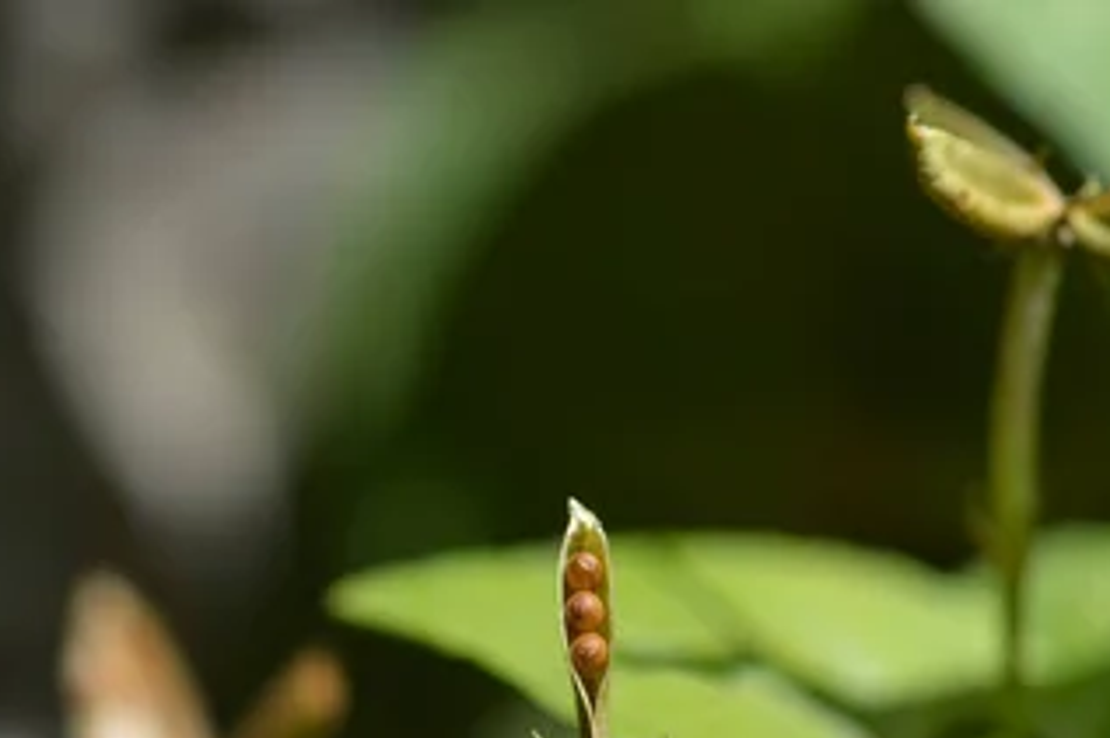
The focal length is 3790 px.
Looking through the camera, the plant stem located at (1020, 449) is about 13.9 cm away.
